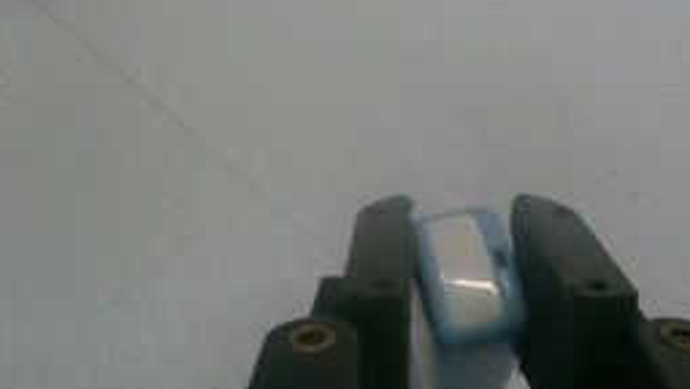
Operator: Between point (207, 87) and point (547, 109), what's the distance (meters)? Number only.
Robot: 0.109
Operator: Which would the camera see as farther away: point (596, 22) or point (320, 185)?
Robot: point (596, 22)
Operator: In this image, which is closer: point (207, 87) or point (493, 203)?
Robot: point (493, 203)
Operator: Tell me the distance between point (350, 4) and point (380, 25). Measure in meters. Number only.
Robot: 0.016
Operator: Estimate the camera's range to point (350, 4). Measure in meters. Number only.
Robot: 0.213
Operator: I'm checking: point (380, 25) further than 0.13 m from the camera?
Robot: yep
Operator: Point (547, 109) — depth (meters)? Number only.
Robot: 0.180
